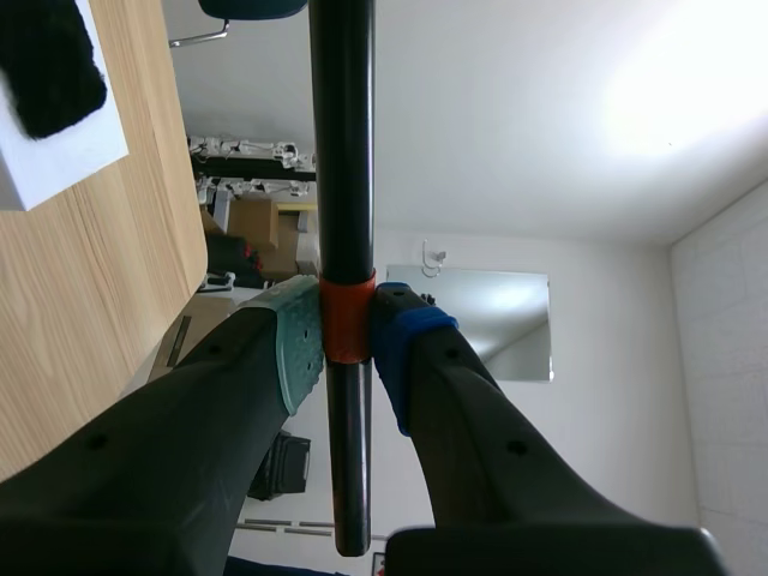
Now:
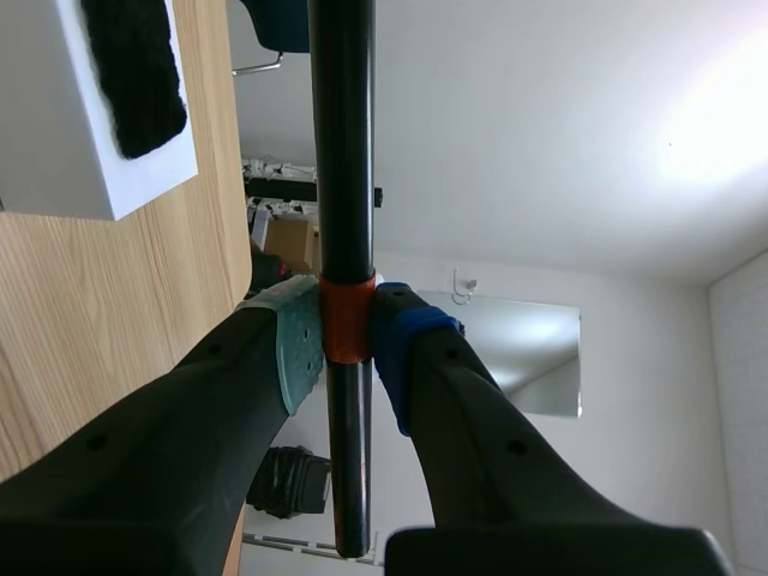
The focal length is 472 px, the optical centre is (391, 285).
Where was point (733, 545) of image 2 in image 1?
[696, 490]
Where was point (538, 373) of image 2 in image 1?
[509, 341]
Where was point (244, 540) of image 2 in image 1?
hidden
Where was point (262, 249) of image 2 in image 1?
[225, 230]
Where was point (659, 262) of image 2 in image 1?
[623, 225]
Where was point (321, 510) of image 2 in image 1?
[301, 489]
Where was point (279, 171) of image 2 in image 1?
[236, 148]
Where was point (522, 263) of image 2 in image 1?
[490, 232]
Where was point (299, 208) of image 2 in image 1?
[261, 186]
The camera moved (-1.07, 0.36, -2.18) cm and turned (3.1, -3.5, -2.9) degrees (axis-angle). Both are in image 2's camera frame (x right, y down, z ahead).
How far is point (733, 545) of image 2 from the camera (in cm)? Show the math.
In image 1: (696, 490)
Lens distortion: small
Corrected for the turn = (696, 490) rotated by (-3.1, 3.5, 2.9) degrees = (735, 548)
Parallax in y = 548 − 545 = 3 px, too small to triangulate
Estimated depth ≈ 220.0 cm
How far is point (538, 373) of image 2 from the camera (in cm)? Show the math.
In image 1: (509, 341)
Lens distortion: small
Corrected for the turn = (509, 341) rotated by (-3.1, 3.5, 2.9) degrees = (538, 375)
Parallax in y = 375 − 373 = 2 px, too small to triangulate
Estimated depth ≈ 252.9 cm
